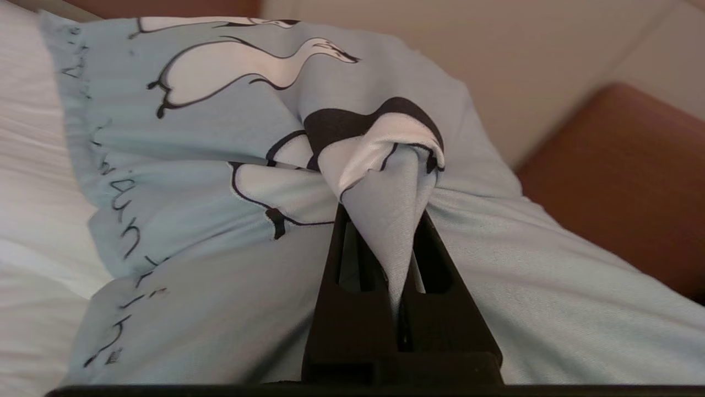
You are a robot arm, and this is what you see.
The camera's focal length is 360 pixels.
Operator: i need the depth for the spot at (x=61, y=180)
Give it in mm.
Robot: The depth is 513 mm.
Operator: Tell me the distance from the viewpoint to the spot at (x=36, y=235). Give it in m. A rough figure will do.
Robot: It's 0.49 m away.
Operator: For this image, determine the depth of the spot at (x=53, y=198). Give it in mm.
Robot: That's 493 mm.
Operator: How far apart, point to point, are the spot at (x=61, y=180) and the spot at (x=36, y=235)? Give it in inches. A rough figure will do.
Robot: Around 3 in, point to point.
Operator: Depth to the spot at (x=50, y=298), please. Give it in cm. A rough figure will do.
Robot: 50 cm, roughly.
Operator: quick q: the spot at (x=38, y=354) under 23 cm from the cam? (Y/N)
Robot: N
